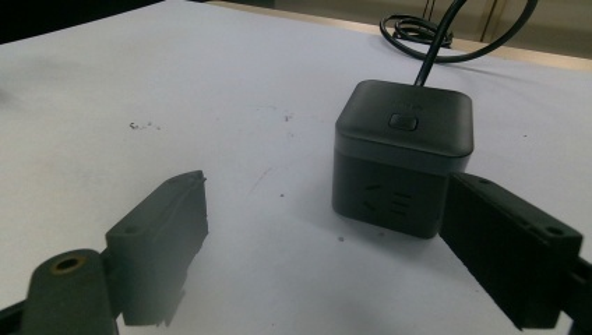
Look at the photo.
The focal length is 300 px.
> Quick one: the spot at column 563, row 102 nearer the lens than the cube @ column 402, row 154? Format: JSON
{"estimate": false}
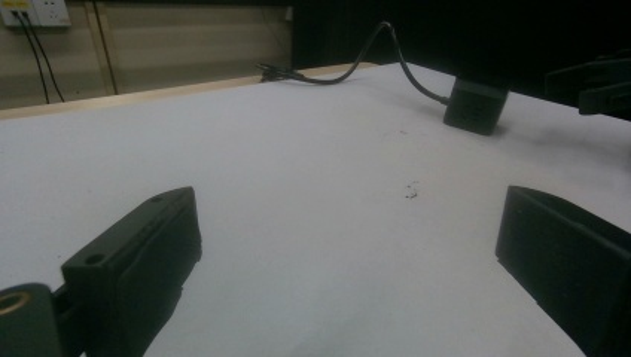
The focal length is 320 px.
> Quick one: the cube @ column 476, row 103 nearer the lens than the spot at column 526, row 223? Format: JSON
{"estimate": false}
